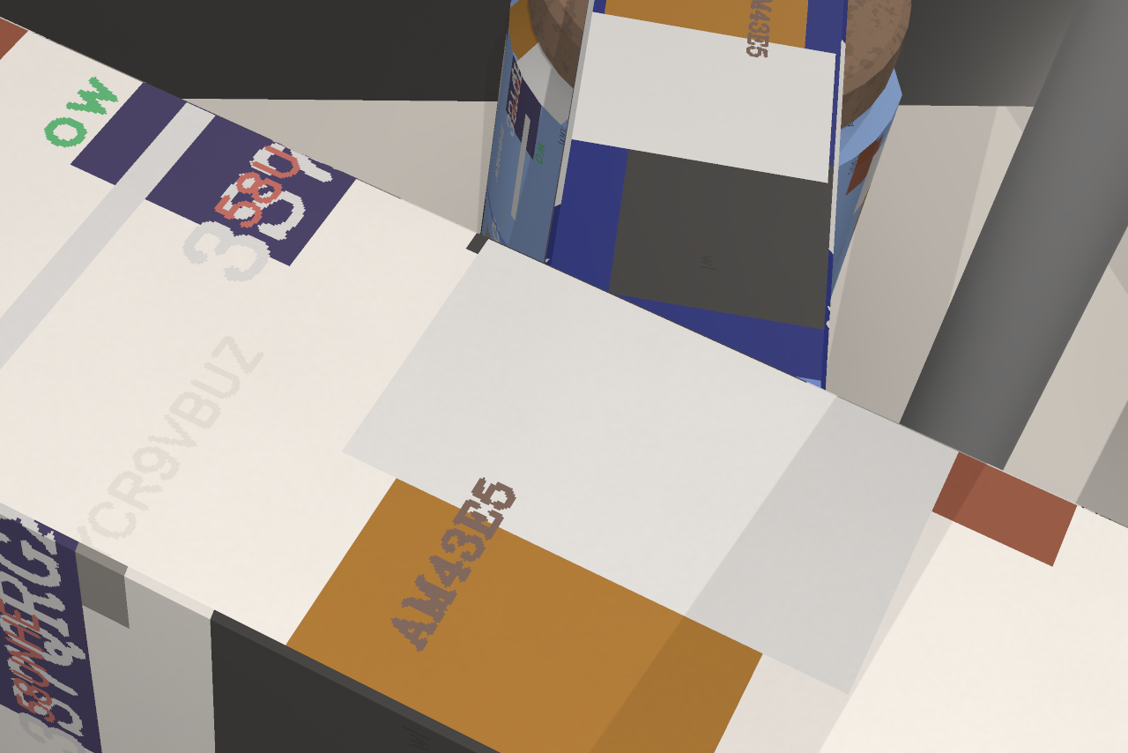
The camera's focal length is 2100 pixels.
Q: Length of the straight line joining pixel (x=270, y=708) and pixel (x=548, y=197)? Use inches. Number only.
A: 8.7
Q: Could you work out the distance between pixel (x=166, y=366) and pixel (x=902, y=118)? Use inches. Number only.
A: 13.9
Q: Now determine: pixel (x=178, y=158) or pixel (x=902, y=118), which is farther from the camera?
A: pixel (x=902, y=118)
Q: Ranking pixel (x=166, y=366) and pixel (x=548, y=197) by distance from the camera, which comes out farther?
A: pixel (x=548, y=197)
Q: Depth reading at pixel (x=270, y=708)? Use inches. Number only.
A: 8.8
